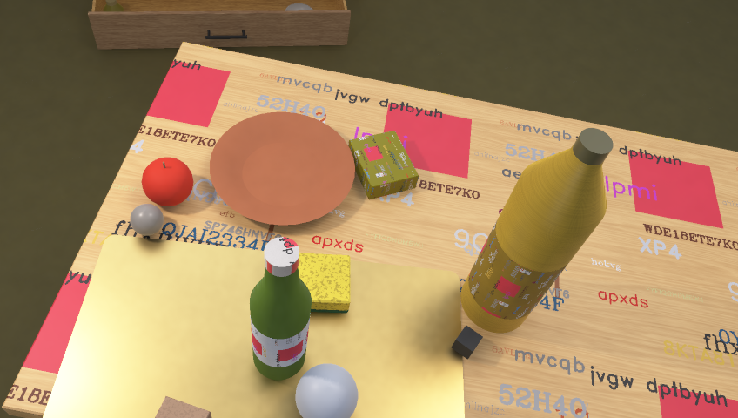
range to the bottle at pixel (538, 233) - 60.3 cm
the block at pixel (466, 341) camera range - 73.6 cm
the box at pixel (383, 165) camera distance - 86.8 cm
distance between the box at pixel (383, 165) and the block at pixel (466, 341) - 27.1 cm
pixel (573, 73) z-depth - 215.7 cm
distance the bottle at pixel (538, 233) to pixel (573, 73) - 171.7 cm
